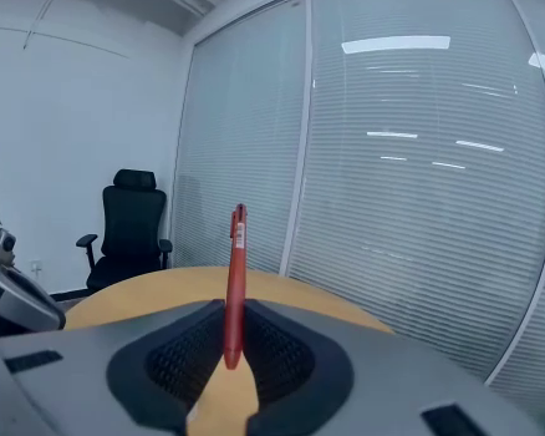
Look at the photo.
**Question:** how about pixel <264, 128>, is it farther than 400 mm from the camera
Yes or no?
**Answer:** Yes

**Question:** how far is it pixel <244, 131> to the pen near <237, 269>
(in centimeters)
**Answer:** I'd say 103.9 cm.

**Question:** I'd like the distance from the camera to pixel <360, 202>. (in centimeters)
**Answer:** I'd estimate 74.9 cm.

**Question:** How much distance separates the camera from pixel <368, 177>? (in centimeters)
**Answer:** Around 72.3 cm.

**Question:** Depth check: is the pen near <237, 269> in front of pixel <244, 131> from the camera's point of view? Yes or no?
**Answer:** Yes

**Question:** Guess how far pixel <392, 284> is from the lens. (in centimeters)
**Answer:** About 69.2 cm.

